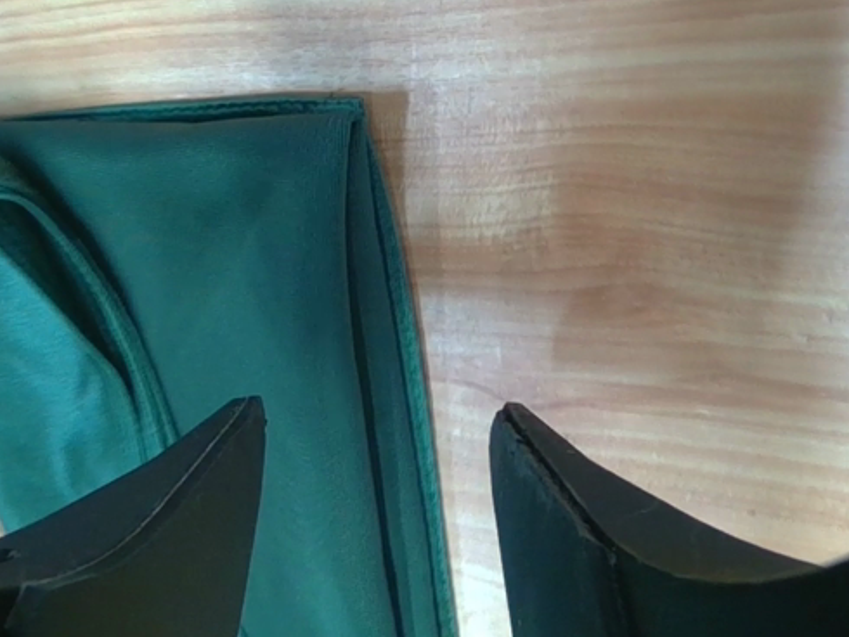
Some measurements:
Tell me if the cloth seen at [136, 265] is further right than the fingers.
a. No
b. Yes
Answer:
a
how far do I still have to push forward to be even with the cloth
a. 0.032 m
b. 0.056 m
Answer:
b
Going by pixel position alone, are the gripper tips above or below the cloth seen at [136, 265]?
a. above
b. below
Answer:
b
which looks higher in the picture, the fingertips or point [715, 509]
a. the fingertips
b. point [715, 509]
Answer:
a
